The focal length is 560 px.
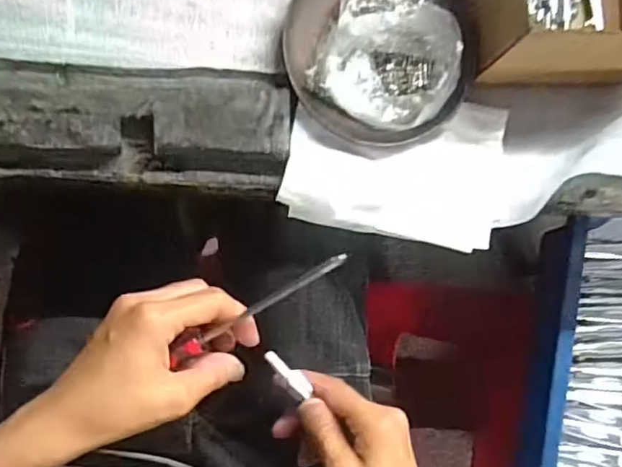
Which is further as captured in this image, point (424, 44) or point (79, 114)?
point (424, 44)

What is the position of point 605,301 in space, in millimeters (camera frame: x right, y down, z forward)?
(271, 67, 537)

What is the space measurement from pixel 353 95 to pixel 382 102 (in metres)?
0.019

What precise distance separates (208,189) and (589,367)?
15.66 inches

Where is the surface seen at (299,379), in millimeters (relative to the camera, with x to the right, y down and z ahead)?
(-8, 96, 357)

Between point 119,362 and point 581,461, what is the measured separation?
0.448 metres

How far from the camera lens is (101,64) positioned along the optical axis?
0.354 m

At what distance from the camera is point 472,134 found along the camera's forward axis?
0.379 meters

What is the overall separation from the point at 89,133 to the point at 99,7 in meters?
0.081

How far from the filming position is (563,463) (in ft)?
1.683

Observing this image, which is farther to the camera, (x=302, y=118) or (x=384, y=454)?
(x=302, y=118)

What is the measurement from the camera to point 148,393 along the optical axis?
0.942 feet

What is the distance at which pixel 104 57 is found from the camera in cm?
35.3

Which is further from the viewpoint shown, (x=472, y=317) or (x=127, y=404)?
(x=472, y=317)

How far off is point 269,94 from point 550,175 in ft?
0.590

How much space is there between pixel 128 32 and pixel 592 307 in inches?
18.13

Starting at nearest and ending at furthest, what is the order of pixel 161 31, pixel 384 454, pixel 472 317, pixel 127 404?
pixel 127 404
pixel 384 454
pixel 161 31
pixel 472 317

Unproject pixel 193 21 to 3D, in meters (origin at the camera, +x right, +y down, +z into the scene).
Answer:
(-0.074, -0.126, 0.365)

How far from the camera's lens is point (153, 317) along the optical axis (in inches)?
11.52

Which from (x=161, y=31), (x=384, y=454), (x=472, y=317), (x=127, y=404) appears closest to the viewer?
(x=127, y=404)

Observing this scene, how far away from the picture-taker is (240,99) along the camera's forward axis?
0.347 meters

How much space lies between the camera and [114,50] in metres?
0.354

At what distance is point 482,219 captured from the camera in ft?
1.247
